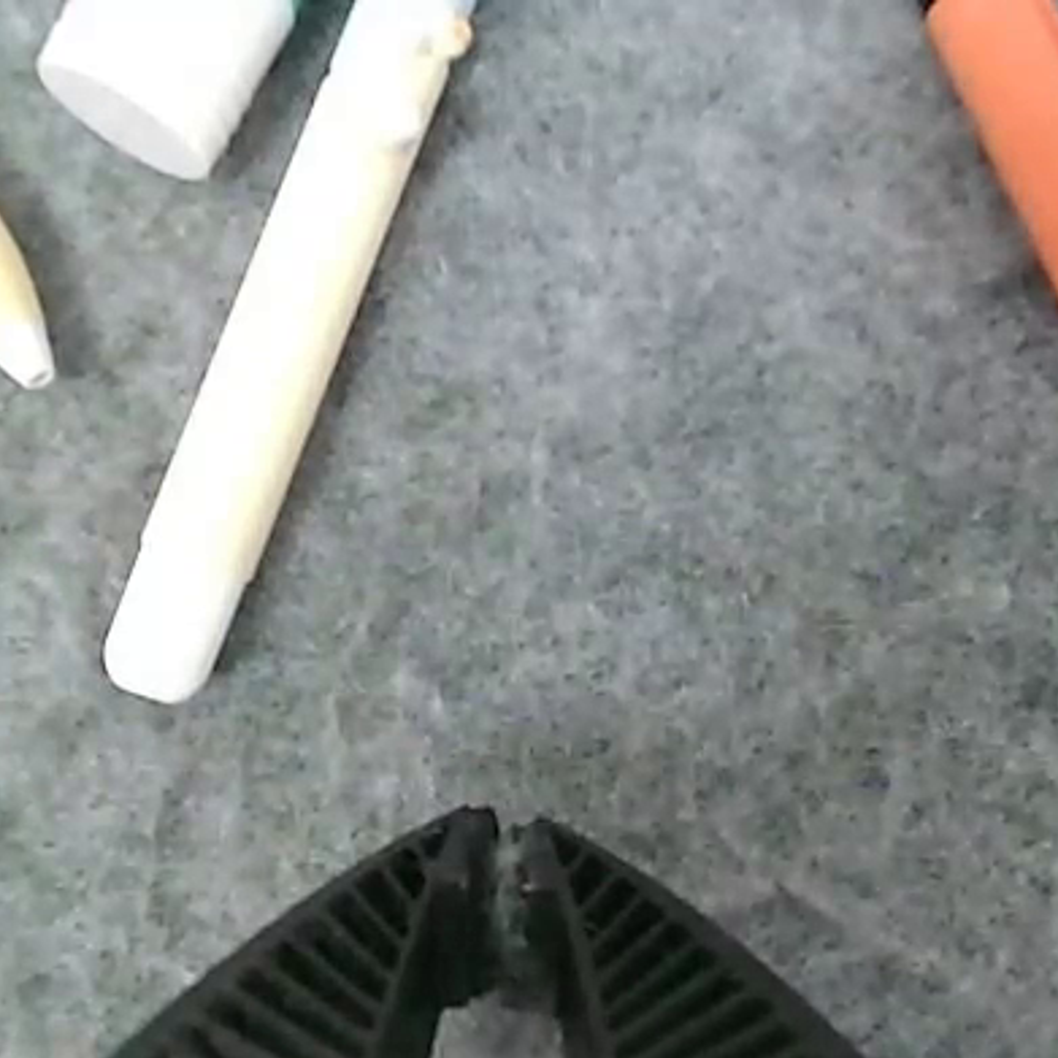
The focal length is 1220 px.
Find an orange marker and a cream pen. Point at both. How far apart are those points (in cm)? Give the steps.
Orange marker: at (1048, 150), depth ~ 13.8 cm
Cream pen: at (274, 353), depth ~ 13.4 cm
Difference in the image plane ~ 8.9 cm
Depth difference = 13.8 - 13.4 = 0.4 cm
Distance = sqrt(difference in the image plane**2 + depth difference**2) = sqrt(8.9**2 + 0.4**2) = 8.9 cm
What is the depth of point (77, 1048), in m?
0.134
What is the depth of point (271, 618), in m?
0.139
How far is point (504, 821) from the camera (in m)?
0.138
